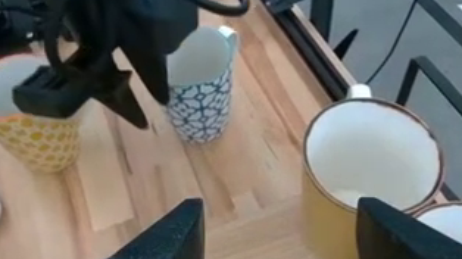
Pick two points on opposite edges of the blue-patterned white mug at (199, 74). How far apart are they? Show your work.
Real size ≈ 11.8 cm
Edges: (192, 142), (205, 26)
Size in the image = √((205 - 192)² + (142 - 26)²) = 117 px
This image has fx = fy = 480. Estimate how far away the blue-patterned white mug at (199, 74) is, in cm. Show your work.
Distance = focal length × real size / size in the image = 480 × 11.8 / 117 = 48.4 cm
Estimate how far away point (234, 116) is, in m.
0.554
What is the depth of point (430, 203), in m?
0.302
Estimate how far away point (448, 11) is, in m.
1.997
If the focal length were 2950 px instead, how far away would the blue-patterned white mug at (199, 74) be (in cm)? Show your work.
Distance = focal length × real size / size in the image = 2950 × 11.8 / 117 = 297.5 cm
